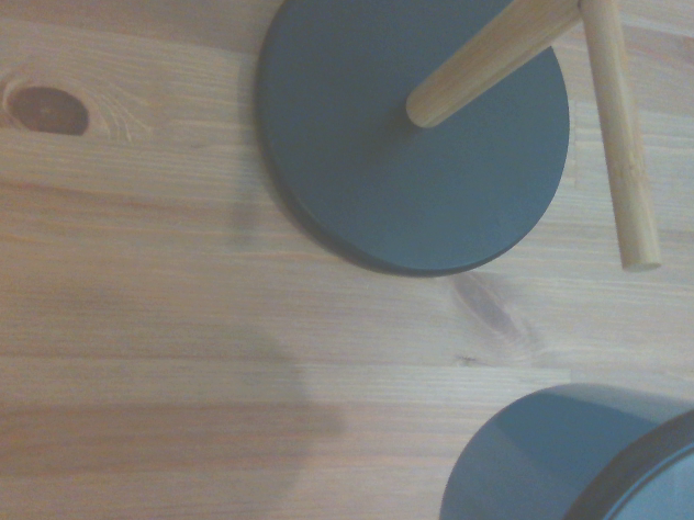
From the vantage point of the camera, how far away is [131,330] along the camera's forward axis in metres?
0.281

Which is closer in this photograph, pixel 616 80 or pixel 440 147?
pixel 616 80

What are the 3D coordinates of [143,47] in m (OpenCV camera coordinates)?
(-0.089, -0.093, 0.293)

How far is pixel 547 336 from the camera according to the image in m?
0.336

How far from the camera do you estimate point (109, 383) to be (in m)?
0.277

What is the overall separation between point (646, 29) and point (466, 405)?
229mm

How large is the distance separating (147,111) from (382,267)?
0.408 feet

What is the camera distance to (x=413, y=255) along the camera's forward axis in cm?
30.5

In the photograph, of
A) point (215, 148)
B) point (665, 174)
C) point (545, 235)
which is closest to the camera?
point (215, 148)

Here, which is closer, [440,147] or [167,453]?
[167,453]

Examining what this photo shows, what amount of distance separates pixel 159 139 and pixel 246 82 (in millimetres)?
48

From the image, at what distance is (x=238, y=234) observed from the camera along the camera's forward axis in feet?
0.976

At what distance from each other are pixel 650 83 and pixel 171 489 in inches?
12.57

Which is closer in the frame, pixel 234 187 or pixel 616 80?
pixel 616 80

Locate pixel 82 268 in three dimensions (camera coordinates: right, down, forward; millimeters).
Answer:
(-110, 3, 278)

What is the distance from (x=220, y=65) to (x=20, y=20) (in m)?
0.083

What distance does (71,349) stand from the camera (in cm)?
27.4

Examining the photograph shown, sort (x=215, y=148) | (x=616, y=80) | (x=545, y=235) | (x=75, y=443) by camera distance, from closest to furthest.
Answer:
1. (x=616, y=80)
2. (x=75, y=443)
3. (x=215, y=148)
4. (x=545, y=235)

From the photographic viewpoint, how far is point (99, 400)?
27.6 cm

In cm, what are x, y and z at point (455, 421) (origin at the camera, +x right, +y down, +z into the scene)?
(5.2, 7.8, 31.8)

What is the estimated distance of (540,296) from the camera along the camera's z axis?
33.7 centimetres

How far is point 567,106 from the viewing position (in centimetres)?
33.4

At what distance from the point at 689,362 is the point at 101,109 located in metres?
0.319
